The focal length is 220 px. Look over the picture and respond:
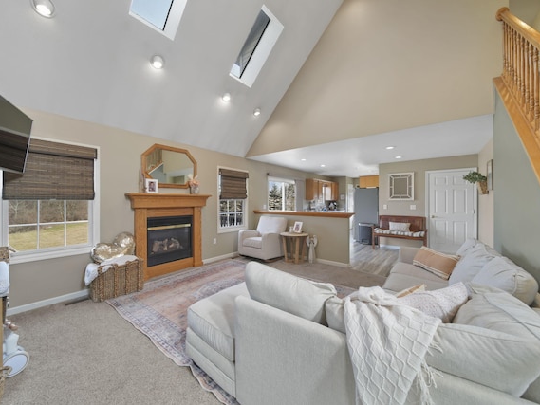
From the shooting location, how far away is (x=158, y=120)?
11.3 feet

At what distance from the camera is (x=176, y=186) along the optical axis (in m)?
3.95

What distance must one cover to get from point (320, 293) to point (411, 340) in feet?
1.44

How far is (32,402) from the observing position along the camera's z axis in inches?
52.0

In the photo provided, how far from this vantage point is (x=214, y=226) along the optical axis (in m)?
4.60

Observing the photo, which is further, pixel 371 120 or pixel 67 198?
pixel 371 120

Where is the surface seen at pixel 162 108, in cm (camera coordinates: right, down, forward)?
(-167, -145, 334)

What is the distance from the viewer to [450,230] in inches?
206

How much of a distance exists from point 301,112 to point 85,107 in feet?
11.0

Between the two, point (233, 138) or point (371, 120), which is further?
point (233, 138)

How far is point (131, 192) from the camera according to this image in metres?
3.33

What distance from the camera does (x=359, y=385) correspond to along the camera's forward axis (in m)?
0.85

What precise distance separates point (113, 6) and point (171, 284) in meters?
3.42

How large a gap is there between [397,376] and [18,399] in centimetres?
220

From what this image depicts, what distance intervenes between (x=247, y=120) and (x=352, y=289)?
11.5ft

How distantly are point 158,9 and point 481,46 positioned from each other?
3.95 m

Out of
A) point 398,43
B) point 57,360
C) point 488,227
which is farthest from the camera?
point 488,227

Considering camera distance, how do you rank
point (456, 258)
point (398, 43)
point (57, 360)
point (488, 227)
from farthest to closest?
point (488, 227) → point (398, 43) → point (456, 258) → point (57, 360)

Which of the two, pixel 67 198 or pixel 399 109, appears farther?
pixel 399 109

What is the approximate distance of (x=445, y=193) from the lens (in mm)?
5285

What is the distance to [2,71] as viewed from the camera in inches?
84.4

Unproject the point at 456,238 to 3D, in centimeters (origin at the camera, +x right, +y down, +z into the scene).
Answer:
(415, 80, 515)

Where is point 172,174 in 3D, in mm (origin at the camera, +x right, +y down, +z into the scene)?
(-1767, -511, 3894)
